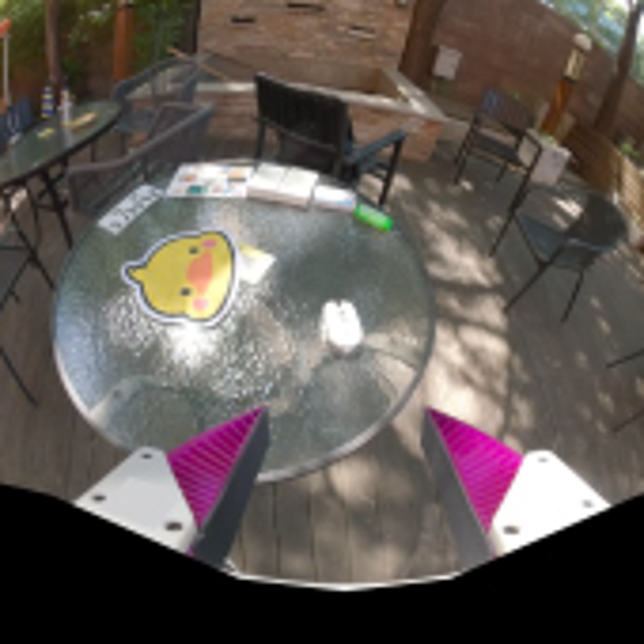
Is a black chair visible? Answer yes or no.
Yes
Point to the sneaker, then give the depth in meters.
I'd need a view that shows the sneaker, and this one doesn't.
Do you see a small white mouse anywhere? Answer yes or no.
Yes
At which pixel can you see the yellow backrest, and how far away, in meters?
I don't see any yellow backrest in this image.
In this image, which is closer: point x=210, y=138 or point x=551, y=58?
It looks like point x=210, y=138 is nearer.
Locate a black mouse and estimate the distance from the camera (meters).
I don't see any black mouse in this image.
